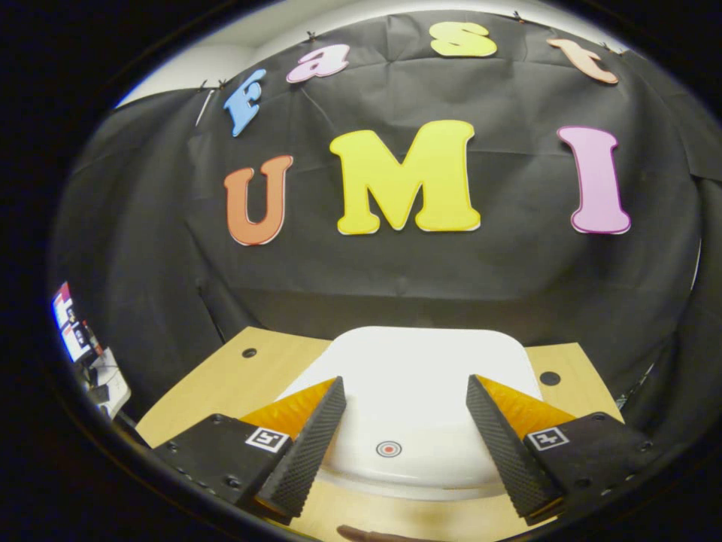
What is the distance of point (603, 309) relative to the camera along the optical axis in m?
0.37

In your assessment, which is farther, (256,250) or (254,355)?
(256,250)

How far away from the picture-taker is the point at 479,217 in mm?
466

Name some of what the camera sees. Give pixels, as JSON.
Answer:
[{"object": "lid", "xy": [414, 376]}]

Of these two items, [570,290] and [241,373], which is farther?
[241,373]

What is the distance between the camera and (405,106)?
0.44m

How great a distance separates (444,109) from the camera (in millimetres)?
413

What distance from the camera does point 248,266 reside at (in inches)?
30.08

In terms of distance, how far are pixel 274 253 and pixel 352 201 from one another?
30.7cm

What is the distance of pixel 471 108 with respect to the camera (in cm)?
38.6

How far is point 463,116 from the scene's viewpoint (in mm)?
402

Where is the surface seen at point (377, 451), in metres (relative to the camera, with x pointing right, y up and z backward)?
(0.003, -0.127, -0.110)

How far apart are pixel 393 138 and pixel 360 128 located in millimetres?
98

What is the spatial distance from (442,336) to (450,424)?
12.0 cm

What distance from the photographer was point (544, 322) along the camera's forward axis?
0.47 metres

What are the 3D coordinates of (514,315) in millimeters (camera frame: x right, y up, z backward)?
(376, -124, -496)

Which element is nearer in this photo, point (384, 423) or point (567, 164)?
point (384, 423)

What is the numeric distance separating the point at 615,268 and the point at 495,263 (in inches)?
13.14
